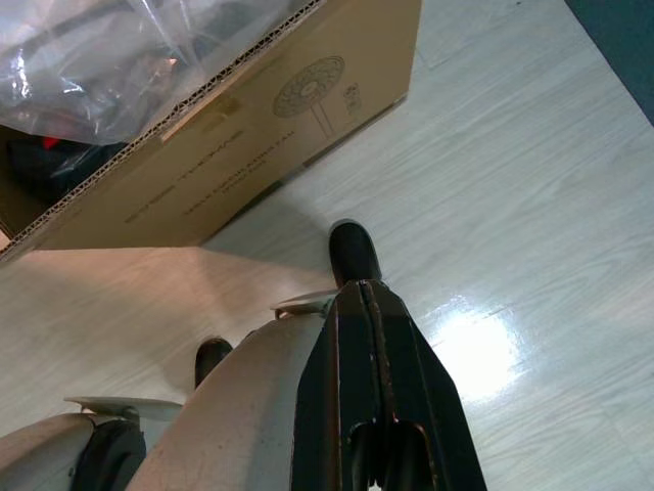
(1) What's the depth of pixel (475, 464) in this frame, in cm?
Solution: About 6.3 centimetres.
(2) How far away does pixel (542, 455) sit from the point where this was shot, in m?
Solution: About 0.587 metres.
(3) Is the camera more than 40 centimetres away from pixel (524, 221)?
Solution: Yep.
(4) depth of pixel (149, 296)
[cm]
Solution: About 66.8 centimetres.
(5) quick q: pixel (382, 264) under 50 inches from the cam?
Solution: Yep.
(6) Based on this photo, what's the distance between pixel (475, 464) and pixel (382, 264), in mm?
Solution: About 556 millimetres.
